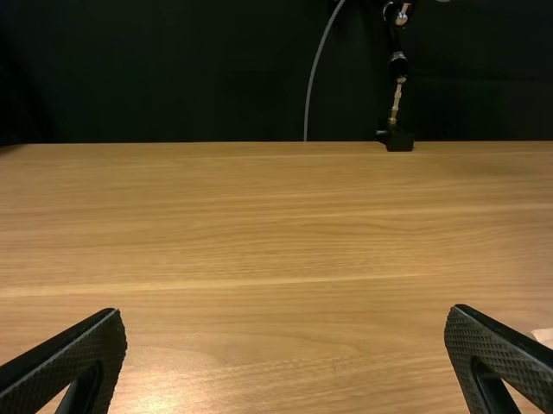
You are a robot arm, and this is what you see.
Query: What's the camera depth reading for the point at (x=21, y=254)? Roughly is fine.
Result: The point at (x=21, y=254) sits about 333 millimetres away.
Query: How far is the point at (x=485, y=253) located from the point at (x=370, y=159)? Roughly is fine.
Result: Close to 249 millimetres.
Query: Figure out whether the point at (x=311, y=398) or the point at (x=485, y=253) is nearer the camera.
Result: Pretty sure it's the point at (x=311, y=398).
Query: Estimate the distance from the camera to the point at (x=216, y=395). Roughly is fine.
Result: Looks like 220 millimetres.
Query: Depth check: which is nearer the camera, the point at (x=370, y=159) or the point at (x=393, y=213)?
Result: Pretty sure it's the point at (x=393, y=213).
